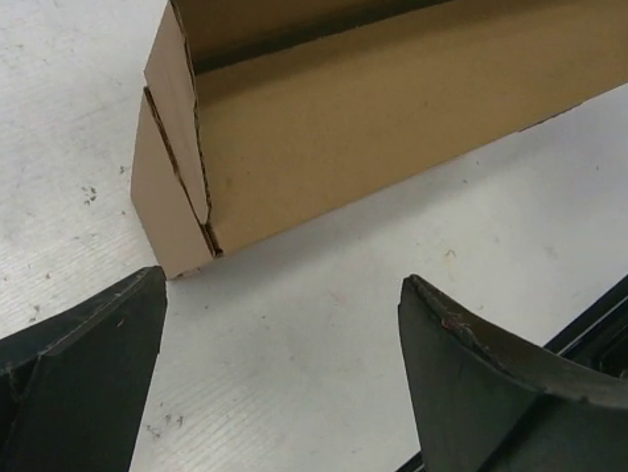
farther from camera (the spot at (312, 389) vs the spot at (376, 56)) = spot at (312, 389)
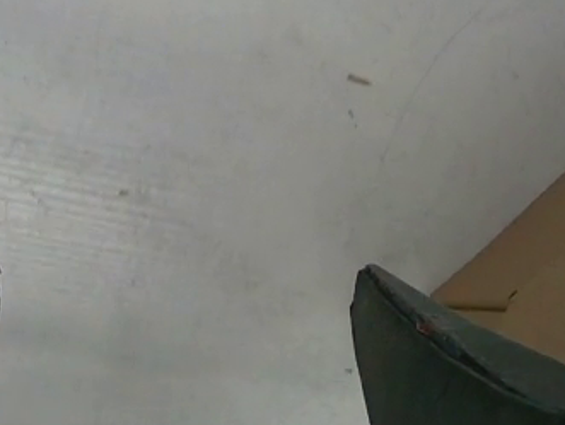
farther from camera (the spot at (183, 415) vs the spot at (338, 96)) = spot at (338, 96)
